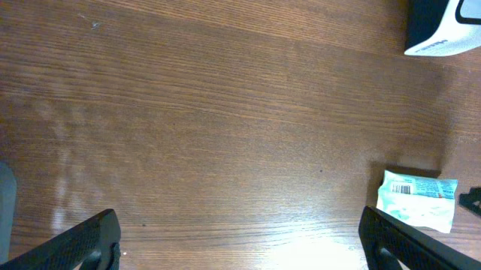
Projected onto the approach axis, the distance from the fingertips to the teal packet comes to 196 millimetres.
To bring the tool in line with the teal packet, nudge it right.
